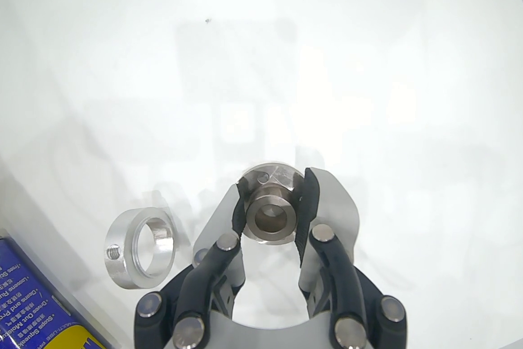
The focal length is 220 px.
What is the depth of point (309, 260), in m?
0.085
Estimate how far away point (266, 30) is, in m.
0.113
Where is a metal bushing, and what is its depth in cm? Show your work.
Position in the image: (123, 265)
Endpoints: (138, 288), (141, 208)
Size in the image = sqrt((141 - 138)^2 + (288 - 208)^2) = 80 px
True size: about 4.4 cm
Distance = focal length * true size / size in the image = 220 * 4.4 / 80 = 12.1 cm
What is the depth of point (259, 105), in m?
0.126
